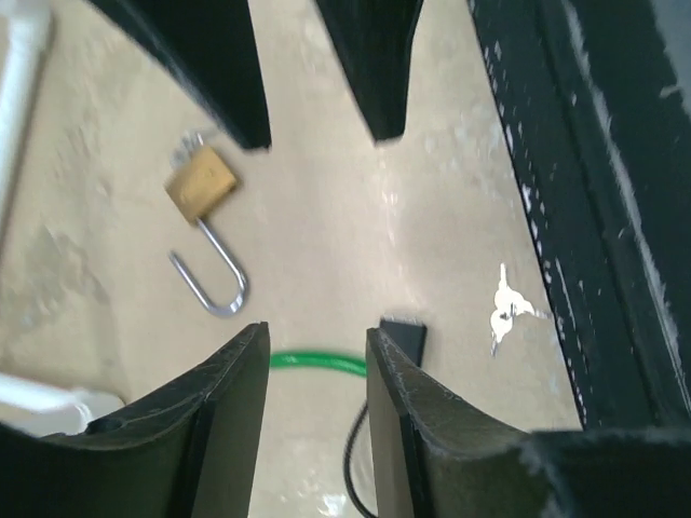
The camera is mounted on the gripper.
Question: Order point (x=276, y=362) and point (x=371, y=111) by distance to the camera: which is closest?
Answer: Point (x=371, y=111)

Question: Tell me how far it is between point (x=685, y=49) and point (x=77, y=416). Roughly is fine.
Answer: 505 mm

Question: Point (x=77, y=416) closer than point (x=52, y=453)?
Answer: No

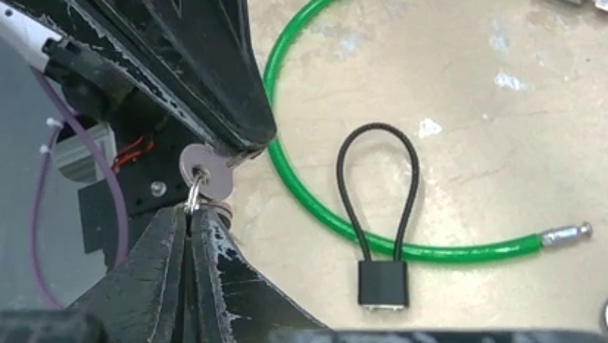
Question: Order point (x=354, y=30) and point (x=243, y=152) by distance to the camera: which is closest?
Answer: Point (x=243, y=152)

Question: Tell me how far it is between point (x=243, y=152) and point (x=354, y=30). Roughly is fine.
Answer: 432 mm

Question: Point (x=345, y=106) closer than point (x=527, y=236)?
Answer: No

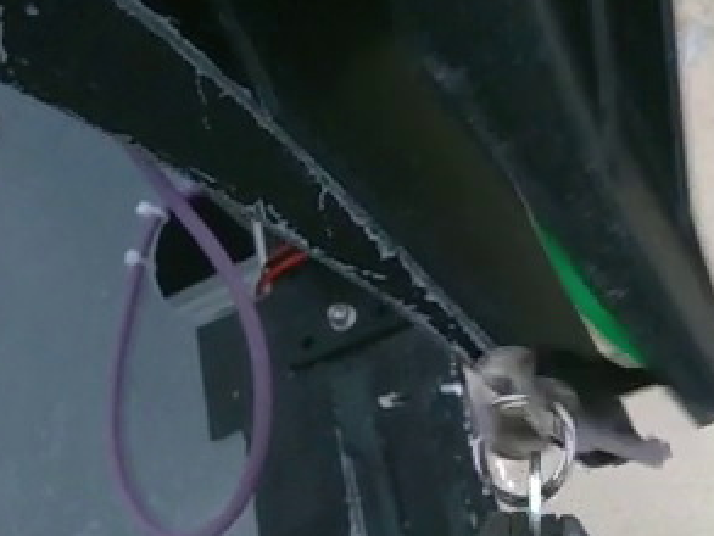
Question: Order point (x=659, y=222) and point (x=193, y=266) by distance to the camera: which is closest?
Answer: Point (x=659, y=222)

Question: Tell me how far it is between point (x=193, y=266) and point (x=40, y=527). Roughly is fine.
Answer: 150 mm

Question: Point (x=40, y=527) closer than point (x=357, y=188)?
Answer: No

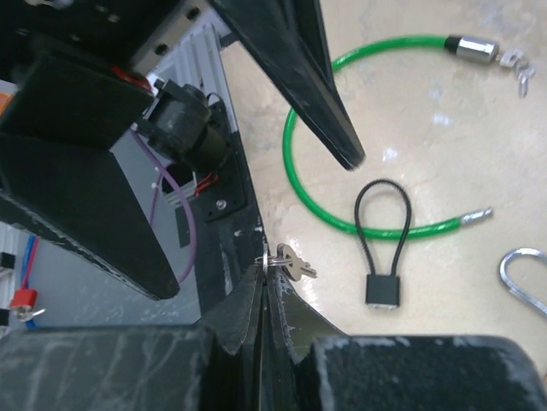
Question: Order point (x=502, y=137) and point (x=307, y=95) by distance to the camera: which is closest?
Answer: Point (x=307, y=95)

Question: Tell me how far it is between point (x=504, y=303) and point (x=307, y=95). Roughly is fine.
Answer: 336 mm

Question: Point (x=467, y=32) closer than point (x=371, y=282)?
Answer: No

